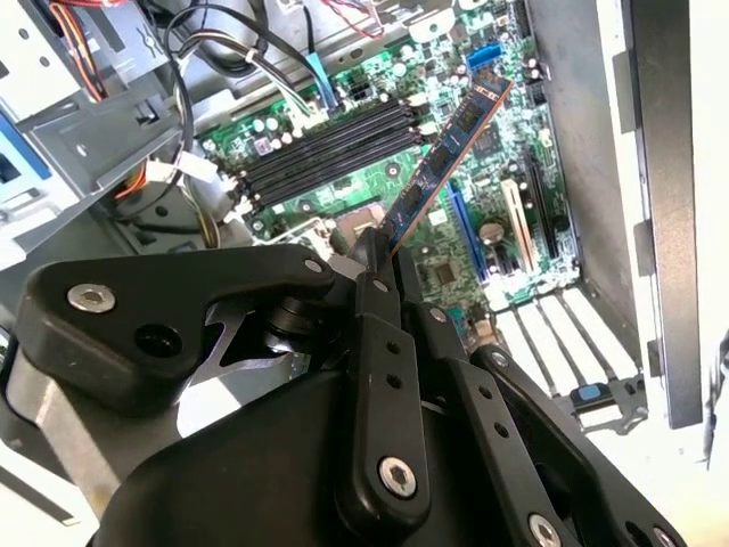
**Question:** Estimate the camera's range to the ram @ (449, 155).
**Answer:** Approx. 5.9 in.

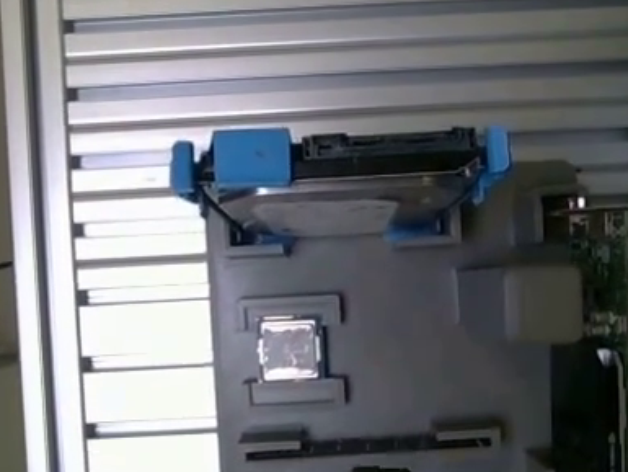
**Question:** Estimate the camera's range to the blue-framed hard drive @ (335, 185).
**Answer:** Approx. 9.1 in.

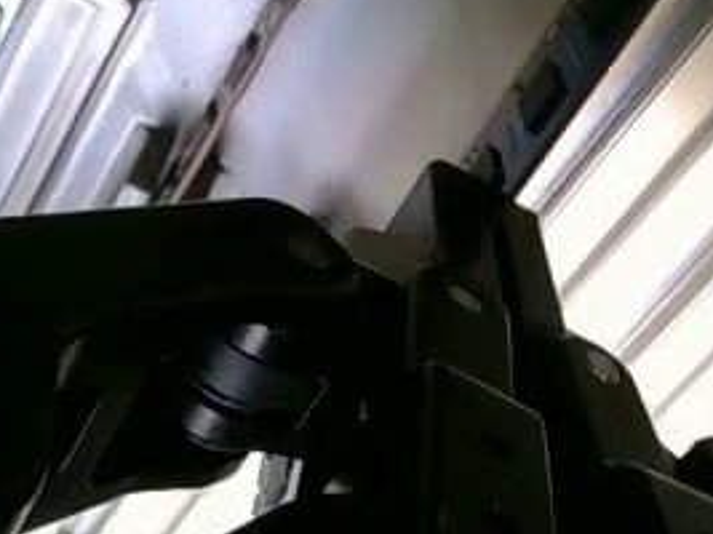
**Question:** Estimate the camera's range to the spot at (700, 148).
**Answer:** Approx. 8.3 in.

